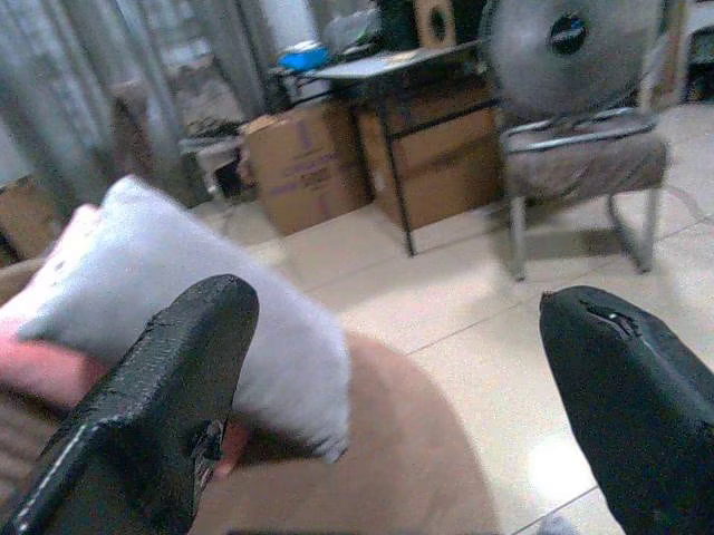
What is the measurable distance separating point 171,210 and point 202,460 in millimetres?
560

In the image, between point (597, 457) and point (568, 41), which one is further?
point (568, 41)

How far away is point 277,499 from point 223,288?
1.781 ft

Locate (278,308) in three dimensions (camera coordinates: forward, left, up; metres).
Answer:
(0.590, 0.106, -0.053)

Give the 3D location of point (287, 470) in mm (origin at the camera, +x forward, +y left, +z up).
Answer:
(584, 94, -261)

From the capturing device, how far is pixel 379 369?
2.380 ft

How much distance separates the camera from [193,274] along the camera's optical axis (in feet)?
1.699

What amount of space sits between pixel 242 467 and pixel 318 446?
0.129m

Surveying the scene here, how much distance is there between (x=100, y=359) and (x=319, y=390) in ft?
0.816

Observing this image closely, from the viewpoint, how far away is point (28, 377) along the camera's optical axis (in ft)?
1.717

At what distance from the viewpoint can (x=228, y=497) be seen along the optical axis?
0.582 metres

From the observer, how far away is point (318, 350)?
23.94 inches

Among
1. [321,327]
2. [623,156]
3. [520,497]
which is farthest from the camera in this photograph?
[623,156]

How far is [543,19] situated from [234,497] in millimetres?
1260

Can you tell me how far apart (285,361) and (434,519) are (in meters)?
0.242

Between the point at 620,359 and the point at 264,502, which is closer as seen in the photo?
the point at 620,359

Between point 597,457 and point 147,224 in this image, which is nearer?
point 597,457

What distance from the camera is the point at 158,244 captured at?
0.511 meters

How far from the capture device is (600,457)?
0.270 feet

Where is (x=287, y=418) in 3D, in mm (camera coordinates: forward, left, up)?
(531, 85, -176)

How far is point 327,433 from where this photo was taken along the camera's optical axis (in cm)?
56.2

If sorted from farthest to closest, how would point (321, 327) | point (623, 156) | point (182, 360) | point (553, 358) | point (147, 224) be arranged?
point (623, 156) → point (321, 327) → point (147, 224) → point (553, 358) → point (182, 360)

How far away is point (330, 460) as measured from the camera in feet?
1.867
